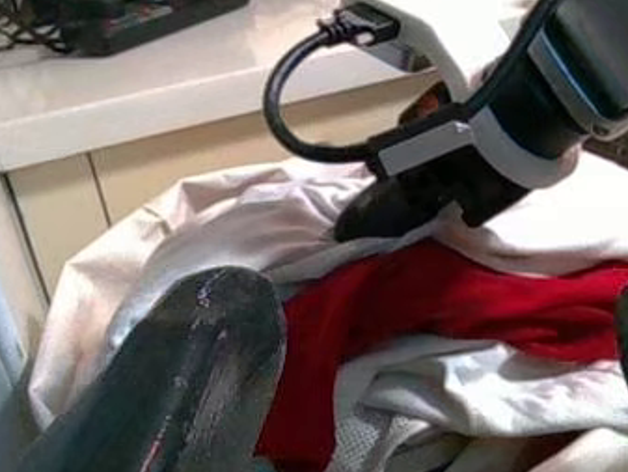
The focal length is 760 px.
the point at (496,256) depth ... 333 mm
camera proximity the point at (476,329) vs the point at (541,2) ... The point at (541,2)
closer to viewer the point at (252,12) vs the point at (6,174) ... The point at (6,174)
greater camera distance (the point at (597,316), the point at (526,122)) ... The point at (597,316)
